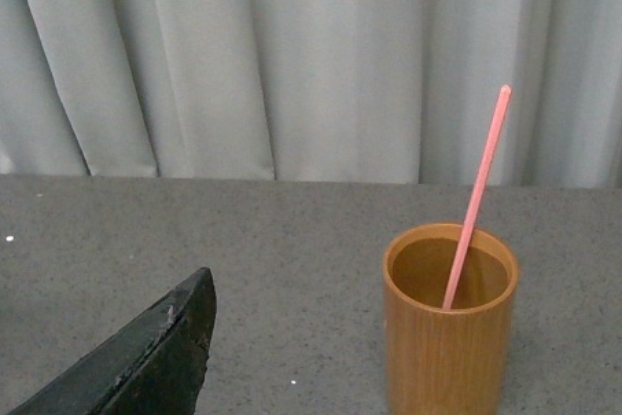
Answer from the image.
Seen from the camera, the thin pink chopstick lies at a depth of 34.9 centimetres.
In this image, the thin pink chopstick sits on the gripper's right.
